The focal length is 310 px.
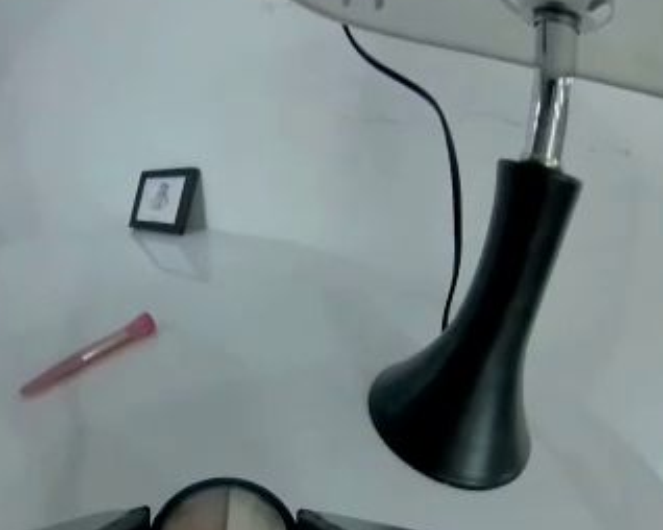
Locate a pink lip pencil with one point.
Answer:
(90, 355)

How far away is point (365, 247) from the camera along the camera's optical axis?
16.50 inches

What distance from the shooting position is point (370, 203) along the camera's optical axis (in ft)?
1.325

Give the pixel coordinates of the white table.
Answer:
(247,359)

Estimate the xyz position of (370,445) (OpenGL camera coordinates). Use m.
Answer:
(0.035, -0.129, -0.213)

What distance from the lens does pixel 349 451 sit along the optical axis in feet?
0.674

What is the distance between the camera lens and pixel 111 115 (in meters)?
0.550

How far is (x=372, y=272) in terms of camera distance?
0.423m

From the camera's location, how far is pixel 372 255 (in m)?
0.418

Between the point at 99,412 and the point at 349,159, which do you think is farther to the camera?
the point at 349,159

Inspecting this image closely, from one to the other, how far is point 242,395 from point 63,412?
16.0 centimetres

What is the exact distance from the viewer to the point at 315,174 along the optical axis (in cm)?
42.4

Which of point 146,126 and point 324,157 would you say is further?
point 146,126

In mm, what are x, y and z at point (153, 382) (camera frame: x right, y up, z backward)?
(-154, -100, -231)

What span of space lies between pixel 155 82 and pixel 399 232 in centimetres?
47.2

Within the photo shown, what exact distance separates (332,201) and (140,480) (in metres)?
0.375

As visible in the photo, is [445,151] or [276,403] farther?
[445,151]

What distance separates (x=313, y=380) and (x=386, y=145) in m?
0.273

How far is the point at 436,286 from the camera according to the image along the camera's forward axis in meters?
0.391
